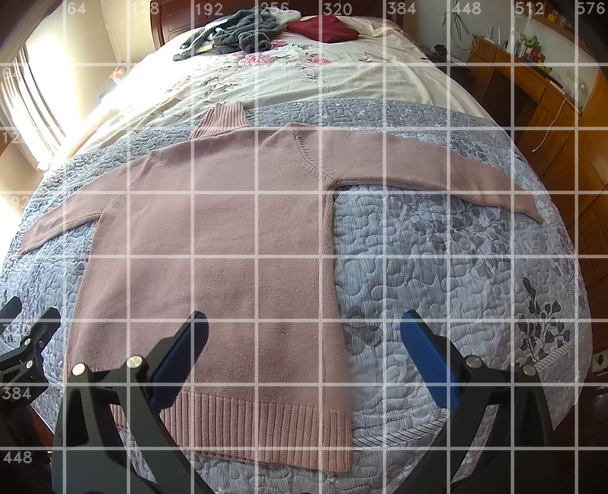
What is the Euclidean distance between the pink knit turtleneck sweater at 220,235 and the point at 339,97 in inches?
about 17.8 inches
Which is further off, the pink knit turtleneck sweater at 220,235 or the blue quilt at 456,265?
the pink knit turtleneck sweater
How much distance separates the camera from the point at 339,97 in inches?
about 19.4 inches
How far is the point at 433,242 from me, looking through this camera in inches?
about 11.0 inches
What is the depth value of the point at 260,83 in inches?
about 22.5 inches
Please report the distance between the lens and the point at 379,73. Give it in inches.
about 22.5 inches
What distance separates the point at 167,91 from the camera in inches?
about 23.4 inches
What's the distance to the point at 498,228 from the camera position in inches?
about 11.1 inches
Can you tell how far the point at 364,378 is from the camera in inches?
about 8.5 inches
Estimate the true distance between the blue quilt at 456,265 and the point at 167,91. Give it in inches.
about 38.9 inches
